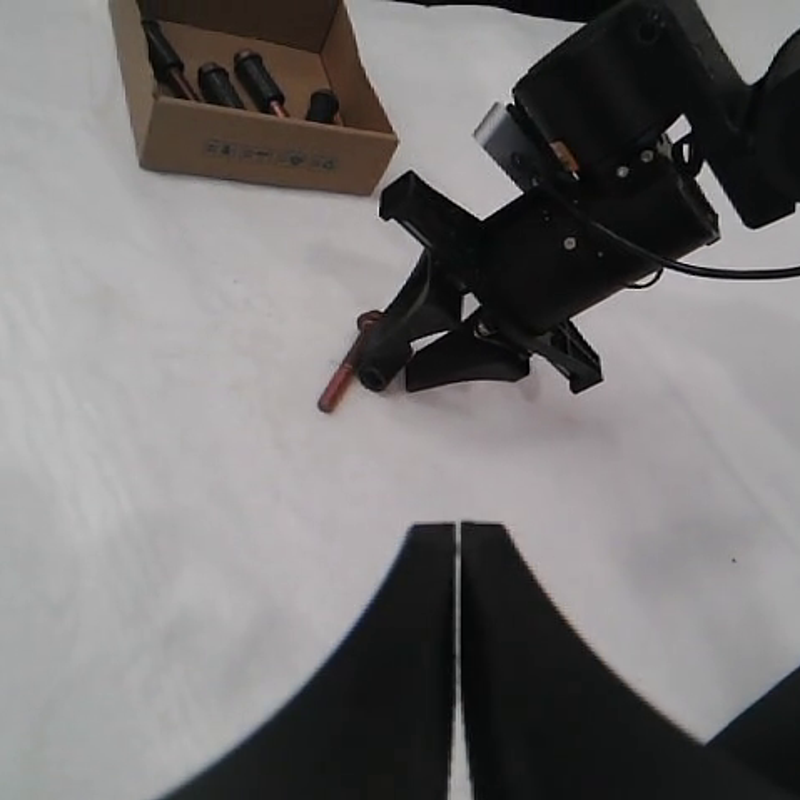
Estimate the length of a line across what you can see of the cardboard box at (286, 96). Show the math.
Physical size ≈ 15.2 cm
Opposite edges: (127, 96), (376, 96)
Apparent size = 376 − 127 = 249 px
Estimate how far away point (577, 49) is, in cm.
32.6
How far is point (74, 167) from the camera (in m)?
0.45
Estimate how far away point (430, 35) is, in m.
0.70
